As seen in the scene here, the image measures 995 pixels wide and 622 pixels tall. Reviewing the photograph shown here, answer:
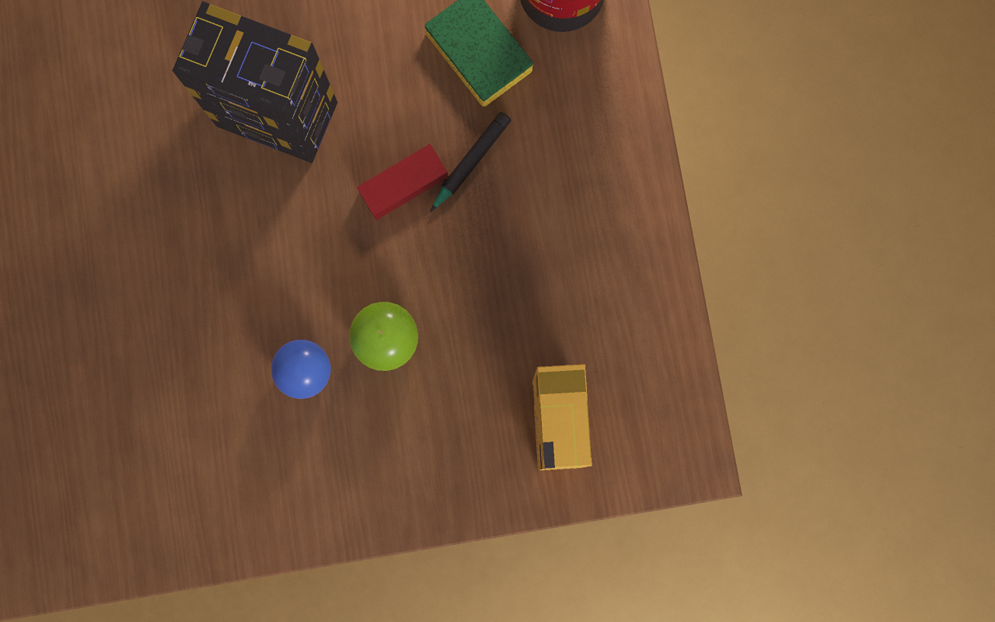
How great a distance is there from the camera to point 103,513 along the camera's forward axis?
4.244 feet

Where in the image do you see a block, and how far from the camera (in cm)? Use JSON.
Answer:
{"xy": [403, 182], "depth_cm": 131.1}

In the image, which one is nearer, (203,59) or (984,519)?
(203,59)

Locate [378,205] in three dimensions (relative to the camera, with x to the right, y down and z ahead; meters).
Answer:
(-0.117, -0.103, 1.308)

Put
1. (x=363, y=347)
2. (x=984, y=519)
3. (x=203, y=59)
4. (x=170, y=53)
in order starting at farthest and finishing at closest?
(x=984, y=519), (x=170, y=53), (x=363, y=347), (x=203, y=59)

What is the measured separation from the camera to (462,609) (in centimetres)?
201.9

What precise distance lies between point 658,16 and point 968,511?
2.983 ft

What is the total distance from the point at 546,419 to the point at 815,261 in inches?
41.98

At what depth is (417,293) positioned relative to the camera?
4.333 ft

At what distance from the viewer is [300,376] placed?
1255 millimetres

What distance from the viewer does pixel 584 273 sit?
1.323m

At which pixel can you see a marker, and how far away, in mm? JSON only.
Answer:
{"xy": [472, 158], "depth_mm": 1323}

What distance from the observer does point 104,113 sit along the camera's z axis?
134.4cm

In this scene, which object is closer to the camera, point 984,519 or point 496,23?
point 496,23

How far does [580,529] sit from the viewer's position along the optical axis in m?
2.034

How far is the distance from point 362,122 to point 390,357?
0.820ft

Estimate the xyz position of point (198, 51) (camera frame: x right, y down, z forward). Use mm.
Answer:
(-260, -225, 1160)

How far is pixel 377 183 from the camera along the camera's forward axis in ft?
4.301

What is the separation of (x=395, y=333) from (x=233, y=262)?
0.632 ft
